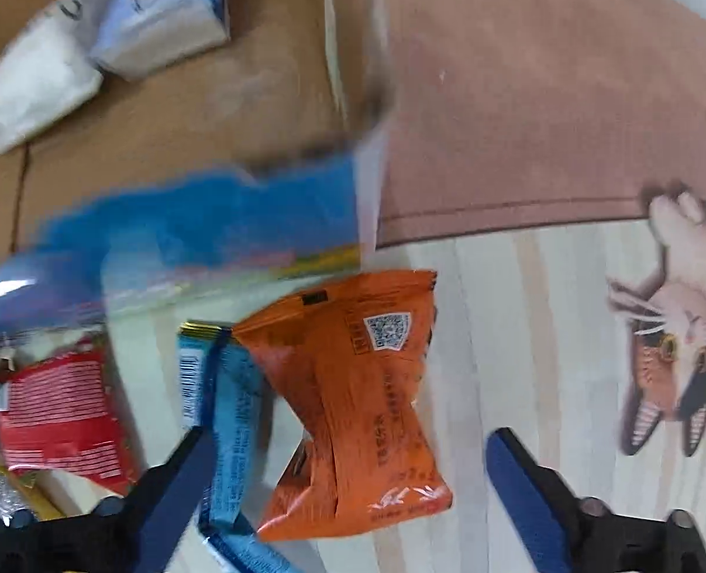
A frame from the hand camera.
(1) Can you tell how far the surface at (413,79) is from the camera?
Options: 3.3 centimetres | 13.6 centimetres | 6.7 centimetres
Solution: 13.6 centimetres
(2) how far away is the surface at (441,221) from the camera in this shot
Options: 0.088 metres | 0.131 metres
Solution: 0.131 metres
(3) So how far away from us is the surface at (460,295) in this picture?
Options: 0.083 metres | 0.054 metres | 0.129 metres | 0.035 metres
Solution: 0.129 metres
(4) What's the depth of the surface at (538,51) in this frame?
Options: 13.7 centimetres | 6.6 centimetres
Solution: 13.7 centimetres
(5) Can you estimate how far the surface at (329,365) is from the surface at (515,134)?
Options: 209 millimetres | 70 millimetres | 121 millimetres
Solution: 121 millimetres
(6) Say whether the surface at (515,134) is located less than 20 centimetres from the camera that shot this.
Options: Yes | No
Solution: Yes
